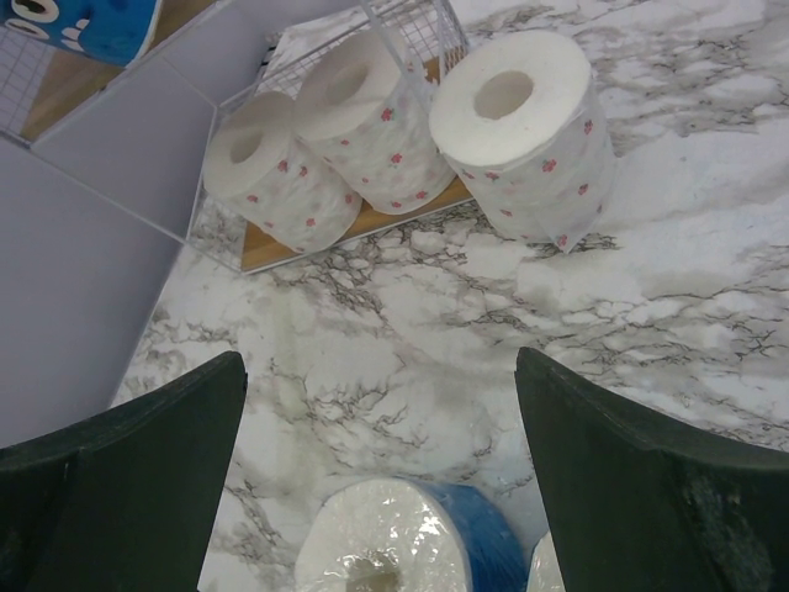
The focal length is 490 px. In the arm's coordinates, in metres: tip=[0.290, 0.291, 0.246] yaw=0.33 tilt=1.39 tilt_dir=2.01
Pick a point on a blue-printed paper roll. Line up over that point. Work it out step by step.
Blue-printed paper roll: at (387, 535)
Spot straight below the gripper: (561, 464)
Gap right in the image ≈ -0.075 m
Gap up in the image ≈ -0.044 m
Image right, in the arm's axes = (cos(yaw), sin(yaw)) = (cos(0.33), sin(0.33)) = (0.946, 0.324)
Image up, in the arm's axes = (-sin(yaw), cos(yaw)) = (-0.324, 0.946)
Move = gap right × image right + gap up × image up = -0.075 × (0.946, 0.324) + (-0.044) × (-0.324, 0.946) = (-0.057, -0.066) m
Target = tip + move = (0.290, 0.291) + (-0.057, -0.066) = (0.233, 0.225) m
Distance to move = √((-0.057)² + (-0.066)²) = 0.087 m
Lined up already (within 0.02 m)? 0.087 ≥ 0.02, so no
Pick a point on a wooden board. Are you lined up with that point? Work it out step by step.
Wooden board: at (75, 77)
Spot straight below the gripper: (561, 464)
Gap right in the image ≈ -0.245 m
Gap up in the image ≈ 0.257 m
Image right, in the arm's axes = (cos(yaw), sin(yaw)) = (cos(0.33), sin(0.33)) = (0.946, 0.324)
Image up, in the arm's axes = (-sin(yaw), cos(yaw)) = (-0.324, 0.946)
Move = gap right × image right + gap up × image up = -0.245 × (0.946, 0.324) + 0.257 × (-0.324, 0.946) = (-0.315, 0.164) m
Target = tip + move = (0.290, 0.291) + (-0.315, 0.164) = (-0.025, 0.455) m
Distance to move = √((-0.315)² + 0.164²) = 0.355 m
Lined up (within 0.02 m)? 0.355 ≥ 0.02, so no
